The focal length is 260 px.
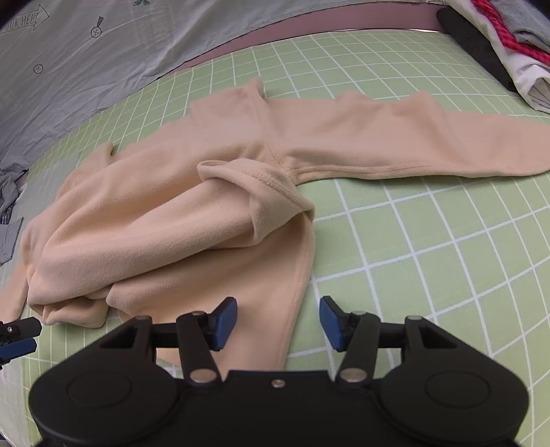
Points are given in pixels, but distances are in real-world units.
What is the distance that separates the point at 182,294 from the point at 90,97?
56.0 cm

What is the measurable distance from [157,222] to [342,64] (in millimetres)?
331

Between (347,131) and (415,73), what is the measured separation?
0.186 m

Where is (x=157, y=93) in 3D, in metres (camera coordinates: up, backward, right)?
(0.262, -0.370, -0.223)

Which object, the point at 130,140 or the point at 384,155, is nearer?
the point at 384,155

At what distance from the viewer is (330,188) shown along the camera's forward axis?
8.12 inches

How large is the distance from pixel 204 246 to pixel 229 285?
0.111 feet

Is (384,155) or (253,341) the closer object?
(253,341)

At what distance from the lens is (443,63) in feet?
0.925

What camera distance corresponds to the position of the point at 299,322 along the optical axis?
0.153 m

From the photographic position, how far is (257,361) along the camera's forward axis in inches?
5.43

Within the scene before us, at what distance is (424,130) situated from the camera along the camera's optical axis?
213 mm

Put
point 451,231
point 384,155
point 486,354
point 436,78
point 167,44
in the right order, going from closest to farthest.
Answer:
point 486,354 < point 451,231 < point 384,155 < point 436,78 < point 167,44

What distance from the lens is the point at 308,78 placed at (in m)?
0.293

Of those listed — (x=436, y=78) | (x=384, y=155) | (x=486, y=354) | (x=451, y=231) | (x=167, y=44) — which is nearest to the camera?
(x=486, y=354)

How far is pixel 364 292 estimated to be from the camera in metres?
0.165

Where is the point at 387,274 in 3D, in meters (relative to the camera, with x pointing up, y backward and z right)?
(-0.025, -0.166, 0.074)

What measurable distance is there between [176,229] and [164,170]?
9.4cm

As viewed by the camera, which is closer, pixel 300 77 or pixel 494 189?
pixel 494 189

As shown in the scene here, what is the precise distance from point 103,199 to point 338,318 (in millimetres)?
199

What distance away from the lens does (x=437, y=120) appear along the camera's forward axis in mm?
200

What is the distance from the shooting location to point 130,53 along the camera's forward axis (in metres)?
0.343

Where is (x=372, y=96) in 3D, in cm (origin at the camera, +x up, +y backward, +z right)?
(16.8, -25.6, 10.8)
